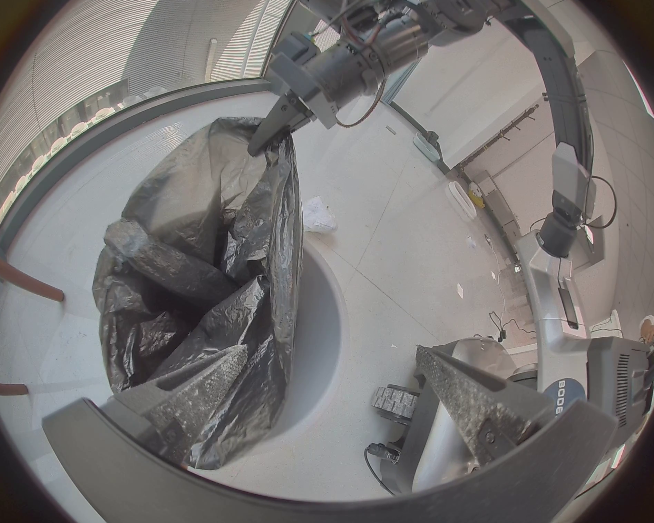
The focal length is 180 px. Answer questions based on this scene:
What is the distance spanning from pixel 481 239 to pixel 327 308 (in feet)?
7.141

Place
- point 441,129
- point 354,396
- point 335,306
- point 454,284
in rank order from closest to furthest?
point 335,306
point 354,396
point 454,284
point 441,129

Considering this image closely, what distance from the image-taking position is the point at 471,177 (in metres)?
2.545

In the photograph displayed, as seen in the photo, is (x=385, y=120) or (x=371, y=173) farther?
(x=385, y=120)

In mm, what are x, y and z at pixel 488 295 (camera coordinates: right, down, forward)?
(1256, 262, 1093)

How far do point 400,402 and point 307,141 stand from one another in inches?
37.34

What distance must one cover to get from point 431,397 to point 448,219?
128.0cm

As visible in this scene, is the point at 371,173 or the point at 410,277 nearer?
the point at 410,277

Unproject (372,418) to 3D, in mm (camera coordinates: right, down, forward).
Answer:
(119, 409, 367)

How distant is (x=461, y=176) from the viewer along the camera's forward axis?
2535mm

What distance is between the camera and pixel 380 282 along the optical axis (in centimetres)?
56.7

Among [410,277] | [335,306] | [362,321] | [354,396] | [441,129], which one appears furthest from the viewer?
[441,129]

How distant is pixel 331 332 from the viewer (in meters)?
0.186

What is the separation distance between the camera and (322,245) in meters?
0.516

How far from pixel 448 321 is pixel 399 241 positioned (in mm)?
418

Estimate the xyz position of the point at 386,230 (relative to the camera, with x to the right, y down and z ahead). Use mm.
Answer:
(236, -124, 693)

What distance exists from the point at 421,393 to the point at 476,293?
102.3cm

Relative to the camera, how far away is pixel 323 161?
0.688 metres

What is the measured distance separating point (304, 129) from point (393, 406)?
42.16 inches

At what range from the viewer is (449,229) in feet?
3.574

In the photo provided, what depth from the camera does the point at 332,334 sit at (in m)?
0.184

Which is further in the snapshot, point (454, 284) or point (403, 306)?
point (454, 284)

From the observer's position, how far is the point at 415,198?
973mm
